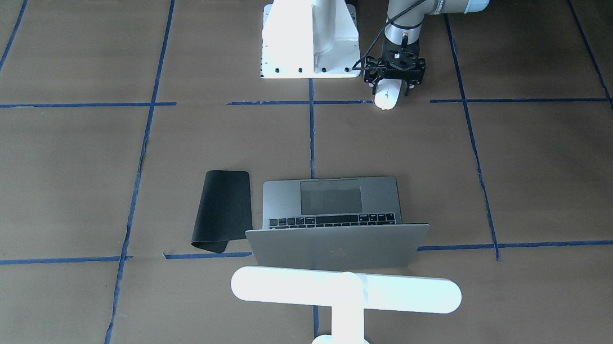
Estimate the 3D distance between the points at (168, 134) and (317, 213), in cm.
41.6
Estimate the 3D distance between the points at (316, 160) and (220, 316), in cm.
40.4
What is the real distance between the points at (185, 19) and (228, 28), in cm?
12.8
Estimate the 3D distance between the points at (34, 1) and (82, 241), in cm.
77.0
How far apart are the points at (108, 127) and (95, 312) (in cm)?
44.2
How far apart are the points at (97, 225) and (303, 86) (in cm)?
58.3
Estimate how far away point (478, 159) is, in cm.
95.4
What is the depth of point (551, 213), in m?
0.896
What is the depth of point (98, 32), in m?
1.067
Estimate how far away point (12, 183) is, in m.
0.868
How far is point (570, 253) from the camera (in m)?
0.858
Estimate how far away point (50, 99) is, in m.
0.968
